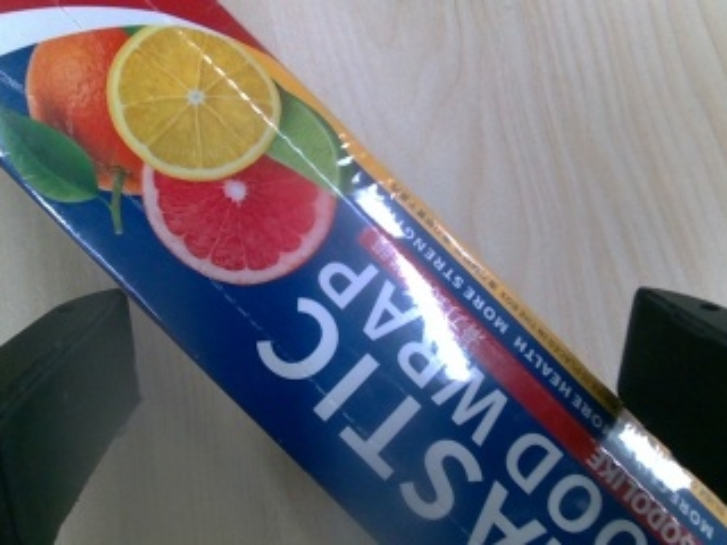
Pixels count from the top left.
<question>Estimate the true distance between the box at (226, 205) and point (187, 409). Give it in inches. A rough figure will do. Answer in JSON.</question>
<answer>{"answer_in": 3}</answer>
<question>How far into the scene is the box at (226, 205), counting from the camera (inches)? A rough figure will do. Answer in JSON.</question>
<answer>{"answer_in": 3}</answer>
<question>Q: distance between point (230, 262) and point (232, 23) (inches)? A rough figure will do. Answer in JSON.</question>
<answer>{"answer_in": 2}</answer>
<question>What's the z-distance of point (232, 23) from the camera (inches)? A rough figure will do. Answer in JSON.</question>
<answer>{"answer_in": 4}</answer>
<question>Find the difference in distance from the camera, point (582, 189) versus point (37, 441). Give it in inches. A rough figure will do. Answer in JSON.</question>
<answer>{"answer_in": 4}</answer>
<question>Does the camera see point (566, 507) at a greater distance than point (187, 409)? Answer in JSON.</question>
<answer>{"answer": false}</answer>
